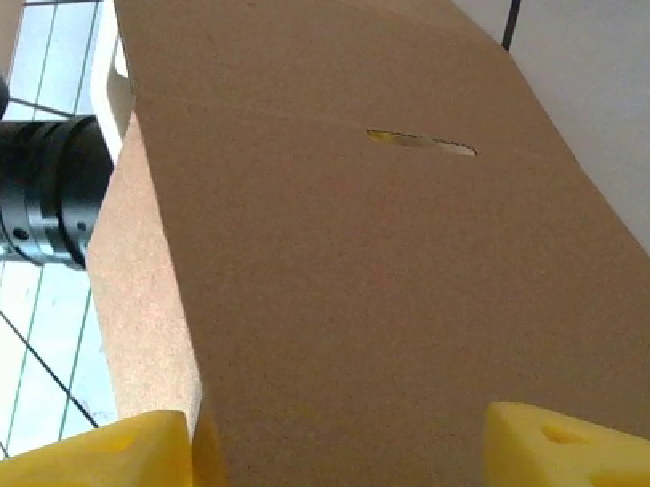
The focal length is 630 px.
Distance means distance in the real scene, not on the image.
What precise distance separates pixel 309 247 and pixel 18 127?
6.94 inches

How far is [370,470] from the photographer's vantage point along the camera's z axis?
9.5cm

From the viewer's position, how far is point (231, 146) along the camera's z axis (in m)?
0.124

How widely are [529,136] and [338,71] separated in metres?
0.069

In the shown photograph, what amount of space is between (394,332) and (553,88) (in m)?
0.139

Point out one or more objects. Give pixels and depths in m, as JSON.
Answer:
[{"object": "wide slotted panel", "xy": [338, 215], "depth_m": 0.128}]

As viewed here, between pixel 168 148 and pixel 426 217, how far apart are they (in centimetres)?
5.9

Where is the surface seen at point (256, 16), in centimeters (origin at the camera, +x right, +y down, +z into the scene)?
(-1.7, -5.8, 15.9)

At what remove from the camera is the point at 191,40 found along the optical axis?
0.139 m

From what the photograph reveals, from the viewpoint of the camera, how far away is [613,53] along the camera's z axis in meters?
0.201

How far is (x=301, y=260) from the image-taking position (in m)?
0.115

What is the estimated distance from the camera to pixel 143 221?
0.114 m

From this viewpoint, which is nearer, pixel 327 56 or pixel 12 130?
pixel 327 56

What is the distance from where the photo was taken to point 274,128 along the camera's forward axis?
134mm

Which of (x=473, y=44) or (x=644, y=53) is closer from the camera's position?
(x=644, y=53)

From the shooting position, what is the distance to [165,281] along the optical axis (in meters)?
0.104

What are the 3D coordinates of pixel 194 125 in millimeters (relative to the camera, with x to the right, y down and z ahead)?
(-26, -23, 123)

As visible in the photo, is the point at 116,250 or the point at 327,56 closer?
the point at 116,250
